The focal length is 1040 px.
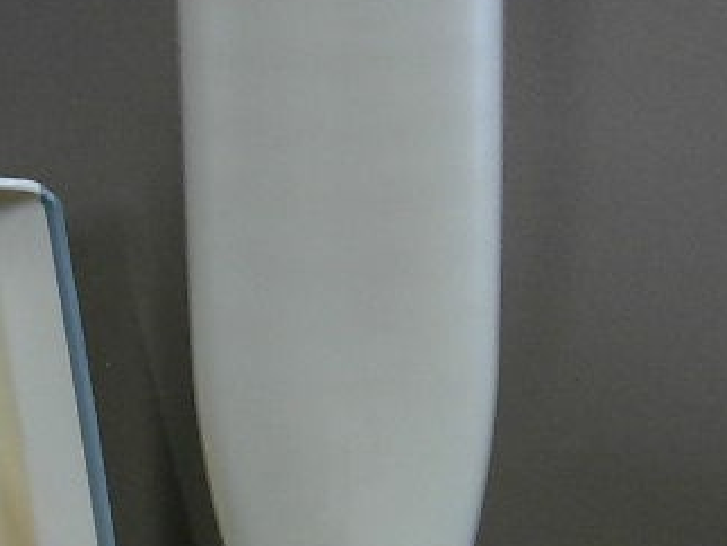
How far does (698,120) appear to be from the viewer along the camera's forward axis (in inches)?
11.39

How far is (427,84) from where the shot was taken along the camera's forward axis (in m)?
0.115

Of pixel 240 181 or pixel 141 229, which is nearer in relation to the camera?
pixel 240 181

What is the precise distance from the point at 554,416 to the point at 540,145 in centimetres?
7.6

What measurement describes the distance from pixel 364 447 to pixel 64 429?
0.204 meters

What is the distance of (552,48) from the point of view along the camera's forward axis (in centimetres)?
28.8

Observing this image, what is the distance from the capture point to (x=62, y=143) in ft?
0.981

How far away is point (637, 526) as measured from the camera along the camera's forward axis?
11.92 inches

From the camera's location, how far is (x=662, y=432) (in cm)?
29.9

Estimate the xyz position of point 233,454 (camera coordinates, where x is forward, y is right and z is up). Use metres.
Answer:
(0.118, -0.015, -0.021)

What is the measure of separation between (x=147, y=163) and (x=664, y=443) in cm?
16.6

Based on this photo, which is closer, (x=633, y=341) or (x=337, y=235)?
(x=337, y=235)

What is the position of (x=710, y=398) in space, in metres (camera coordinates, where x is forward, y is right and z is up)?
(0.298, 0.095, -0.035)

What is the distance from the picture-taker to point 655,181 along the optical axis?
29.1 centimetres

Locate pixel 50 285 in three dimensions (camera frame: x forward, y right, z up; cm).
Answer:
(29.4, -9.0, -0.3)

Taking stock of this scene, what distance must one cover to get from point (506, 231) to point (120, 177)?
0.364 ft

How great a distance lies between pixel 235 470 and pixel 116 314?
194 millimetres

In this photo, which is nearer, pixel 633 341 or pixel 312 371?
pixel 312 371

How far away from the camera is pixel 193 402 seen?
0.305 m

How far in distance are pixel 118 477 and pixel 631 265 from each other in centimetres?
16.0

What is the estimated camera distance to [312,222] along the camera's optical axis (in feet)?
0.376
